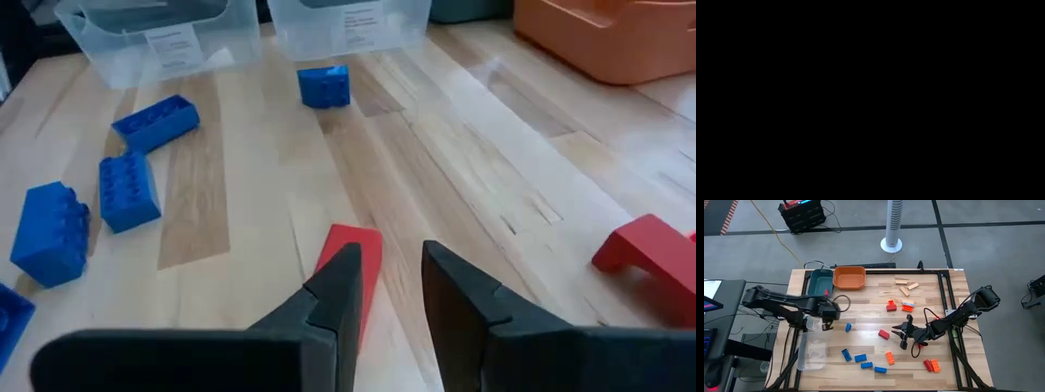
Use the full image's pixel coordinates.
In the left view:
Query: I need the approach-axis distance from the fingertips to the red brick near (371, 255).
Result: Counting only the direction the gripper points, the red brick near (371, 255) is ahead of the jaw tips by 72 mm.
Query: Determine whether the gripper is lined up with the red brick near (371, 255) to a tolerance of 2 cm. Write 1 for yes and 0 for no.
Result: 0
